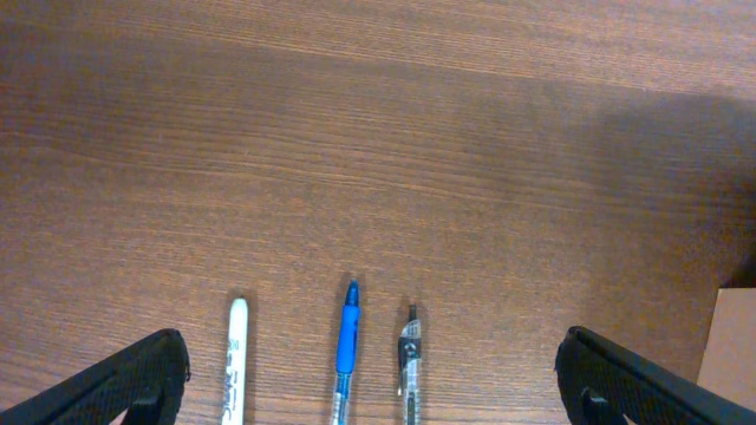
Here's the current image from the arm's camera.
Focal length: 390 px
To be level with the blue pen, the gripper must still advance 12cm.
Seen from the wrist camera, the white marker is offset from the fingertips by 9cm left.
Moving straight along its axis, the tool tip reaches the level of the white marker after 12cm.
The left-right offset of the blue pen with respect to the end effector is 2cm left.
